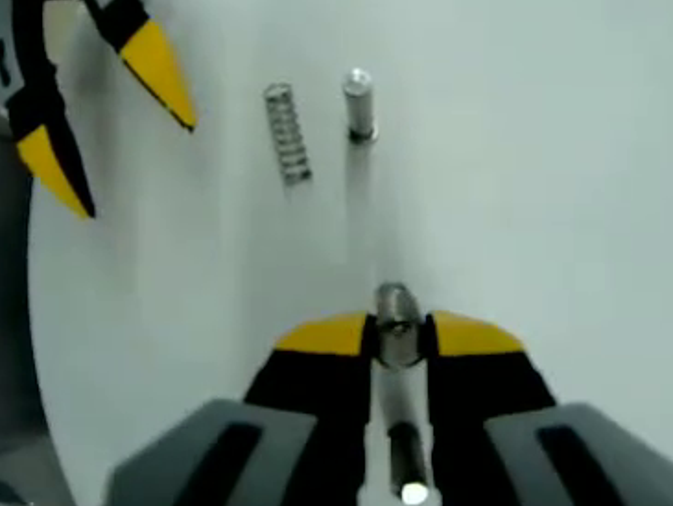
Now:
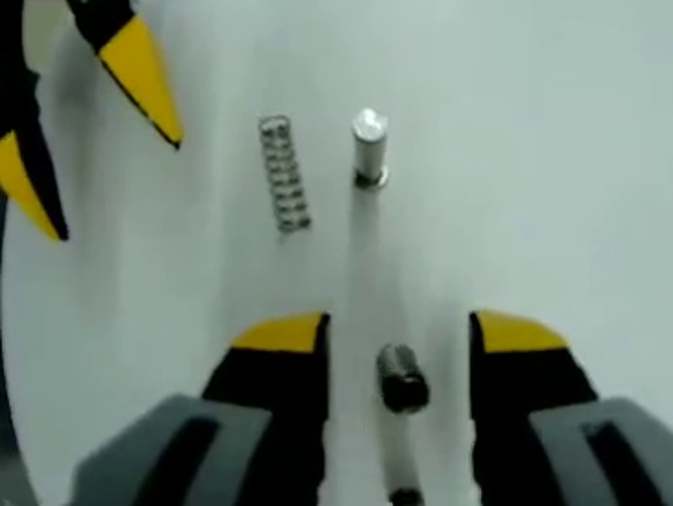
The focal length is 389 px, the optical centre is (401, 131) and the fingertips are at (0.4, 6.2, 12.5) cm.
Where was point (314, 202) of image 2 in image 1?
[314, 156]
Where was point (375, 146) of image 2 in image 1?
[363, 101]
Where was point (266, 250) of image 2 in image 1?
[273, 204]
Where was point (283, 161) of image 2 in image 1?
[286, 123]
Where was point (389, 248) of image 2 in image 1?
[383, 198]
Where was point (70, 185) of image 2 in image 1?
[96, 168]
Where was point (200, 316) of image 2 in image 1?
[220, 287]
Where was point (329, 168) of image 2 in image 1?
[326, 127]
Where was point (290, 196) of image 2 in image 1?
[293, 153]
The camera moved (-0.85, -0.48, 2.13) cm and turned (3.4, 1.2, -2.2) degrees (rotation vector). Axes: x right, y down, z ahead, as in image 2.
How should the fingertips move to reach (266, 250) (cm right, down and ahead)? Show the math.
Match in image 1: (273, 204)
Lens distortion: too large to triangulate
Estimated depth ≈ 16.2 cm
Right of the camera ≈ -6.1 cm
Down from the camera ≈ 5.3 cm
Offset = (right, down, depth) - fingertips = (-6.1, 5.3, 16.2) - (0.4, 6.2, 12.5) = (-6.5, -0.9, 3.7) cm
Is that point where the fingertips would close? no
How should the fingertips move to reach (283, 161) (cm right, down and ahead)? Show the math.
Match in image 1: (286, 123)
Lens distortion: too large to triangulate
Estimated depth ≈ 16.9 cm
Right of the camera ≈ -5.3 cm
Down from the camera ≈ 1.3 cm
Offset = (right, down, depth) - fingertips = (-5.3, 1.3, 16.9) - (0.4, 6.2, 12.5) = (-5.7, -4.9, 4.4) cm
Is that point where the fingertips would close? no
